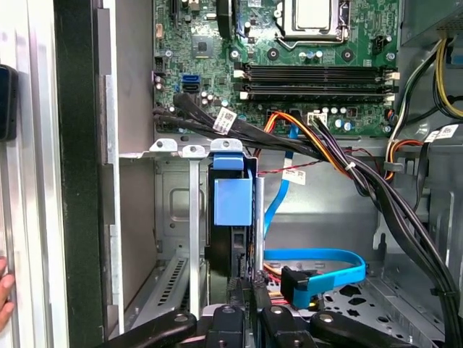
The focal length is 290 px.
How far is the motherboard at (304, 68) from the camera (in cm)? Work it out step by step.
Actual size ≈ 23.7 cm
Endpoints: (154, 68), (396, 68)
Size in pixels = 396 - 154 = 242 px
Depth = focal length * actual size / size in pixels = 290 * 23.7 / 242 = 28.4 cm
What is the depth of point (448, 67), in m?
0.296
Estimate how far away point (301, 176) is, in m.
0.261
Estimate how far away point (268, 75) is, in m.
0.279
